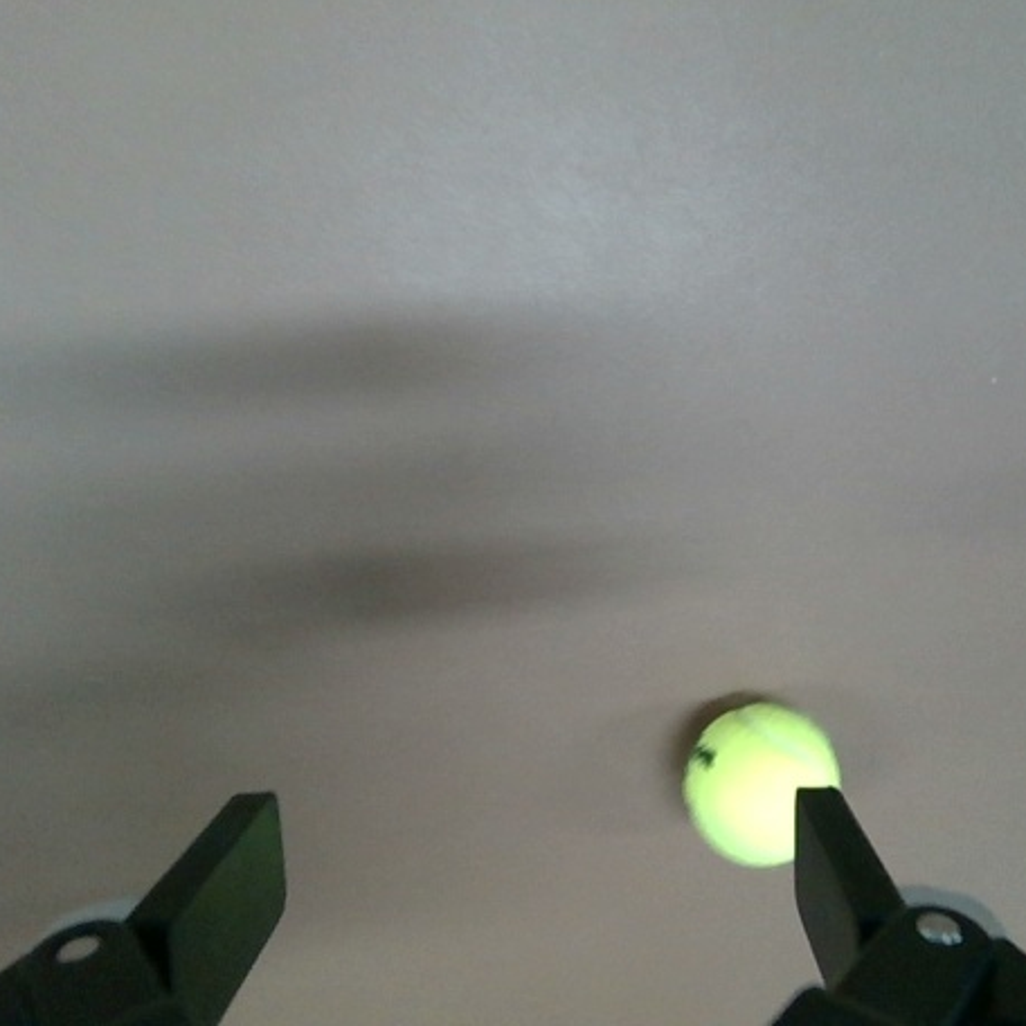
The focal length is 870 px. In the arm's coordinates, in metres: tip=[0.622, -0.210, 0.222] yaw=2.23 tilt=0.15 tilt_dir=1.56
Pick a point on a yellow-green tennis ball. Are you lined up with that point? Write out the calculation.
Yellow-green tennis ball: at (750, 766)
Spot straight below the gripper: (506, 519)
Offset right in the image ≈ 0.099 m
Offset up in the image ≈ -0.101 m
Image right, in the arm's axes = (cos(yaw), sin(yaw)) = (cos(2.23), sin(2.23)) = (-0.612, 0.790)
Image up, in the arm's axes = (-sin(yaw), cos(yaw)) = (-0.790, -0.612)
Move = offset right × image right + offset up × image up = 0.099 × (-0.612, 0.790) + (-0.101) × (-0.790, -0.612) = (0.019, 0.140) m
Goal = tip + move = (0.622, -0.210) + (0.019, 0.140) = (0.641, -0.070) m
Length of the move = √(0.019² + 0.140²) = 0.141 m
Lined up (within 0.02 m)? 0.141 ≥ 0.02, so no
